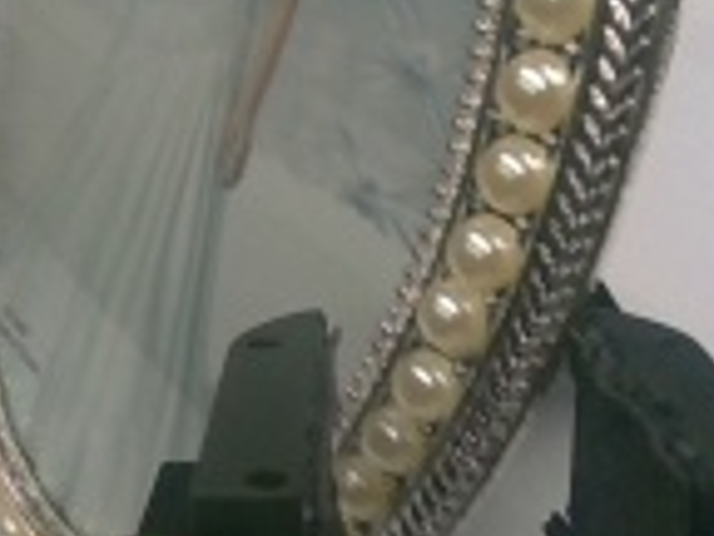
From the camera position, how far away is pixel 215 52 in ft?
0.403

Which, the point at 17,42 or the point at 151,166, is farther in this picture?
the point at 17,42

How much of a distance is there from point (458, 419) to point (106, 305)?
2.96 inches

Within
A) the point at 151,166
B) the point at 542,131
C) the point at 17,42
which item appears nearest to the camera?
the point at 542,131

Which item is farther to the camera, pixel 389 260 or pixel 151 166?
pixel 151 166

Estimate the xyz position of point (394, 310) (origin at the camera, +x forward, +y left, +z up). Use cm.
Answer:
(9.2, -0.3, -0.4)

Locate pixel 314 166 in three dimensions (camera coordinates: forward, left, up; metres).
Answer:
(0.106, 0.004, 0.010)

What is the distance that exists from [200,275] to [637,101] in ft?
0.193

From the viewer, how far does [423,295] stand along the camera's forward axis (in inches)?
3.47

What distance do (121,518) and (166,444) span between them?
20mm

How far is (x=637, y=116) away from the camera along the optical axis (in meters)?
0.088

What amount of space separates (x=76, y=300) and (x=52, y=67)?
3.4cm

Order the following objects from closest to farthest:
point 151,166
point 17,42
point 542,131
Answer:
point 542,131
point 151,166
point 17,42

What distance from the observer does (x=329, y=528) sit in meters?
0.079

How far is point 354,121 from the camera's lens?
0.330 feet

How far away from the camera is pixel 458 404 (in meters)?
0.087

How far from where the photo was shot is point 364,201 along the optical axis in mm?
99

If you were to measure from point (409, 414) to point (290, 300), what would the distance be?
0.086ft

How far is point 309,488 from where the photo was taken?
73 mm

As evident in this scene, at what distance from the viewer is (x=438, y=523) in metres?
0.090

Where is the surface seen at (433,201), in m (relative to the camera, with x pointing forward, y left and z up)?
(0.089, -0.006, 0.005)

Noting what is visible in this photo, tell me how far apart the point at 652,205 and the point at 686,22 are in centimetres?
8.2
